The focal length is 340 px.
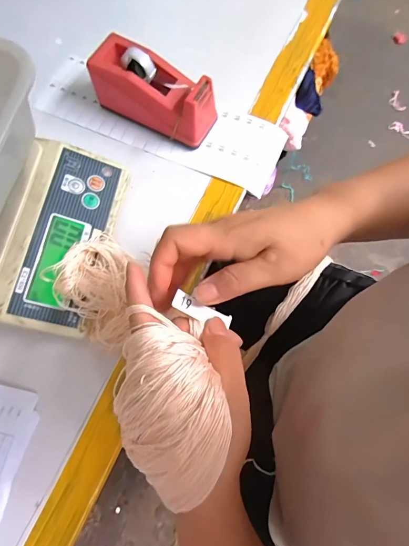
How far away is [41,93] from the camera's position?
46.9 centimetres

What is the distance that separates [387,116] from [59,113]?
1.258m

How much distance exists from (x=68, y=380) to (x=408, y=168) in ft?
1.248

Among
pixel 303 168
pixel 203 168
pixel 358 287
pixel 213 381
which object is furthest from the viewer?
pixel 303 168

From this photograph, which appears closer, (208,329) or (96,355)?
(208,329)

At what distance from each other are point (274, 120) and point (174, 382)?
378 mm

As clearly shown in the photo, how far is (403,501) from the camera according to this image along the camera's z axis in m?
0.176

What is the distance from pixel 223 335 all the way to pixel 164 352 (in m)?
0.050

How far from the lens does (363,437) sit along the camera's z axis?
0.205m

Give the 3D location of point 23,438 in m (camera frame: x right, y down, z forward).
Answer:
(-0.179, 0.164, 0.329)

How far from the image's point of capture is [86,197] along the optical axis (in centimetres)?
36.9

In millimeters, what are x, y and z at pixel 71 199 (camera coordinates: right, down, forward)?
(-144, -79, 364)

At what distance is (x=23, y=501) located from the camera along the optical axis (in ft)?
1.028

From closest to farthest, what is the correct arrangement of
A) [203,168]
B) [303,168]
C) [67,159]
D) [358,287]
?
1. [67,159]
2. [203,168]
3. [358,287]
4. [303,168]

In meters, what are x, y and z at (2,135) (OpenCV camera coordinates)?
(-0.174, -0.118, 0.291)

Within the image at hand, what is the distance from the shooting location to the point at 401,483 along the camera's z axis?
0.179 m

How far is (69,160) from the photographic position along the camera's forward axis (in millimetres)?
372

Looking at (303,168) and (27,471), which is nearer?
(27,471)

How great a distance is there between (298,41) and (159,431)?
53.2cm

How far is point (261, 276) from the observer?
0.233 metres

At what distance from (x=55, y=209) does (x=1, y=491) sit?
0.279 meters

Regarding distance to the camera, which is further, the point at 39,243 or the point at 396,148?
the point at 396,148

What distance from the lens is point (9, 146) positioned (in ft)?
1.027
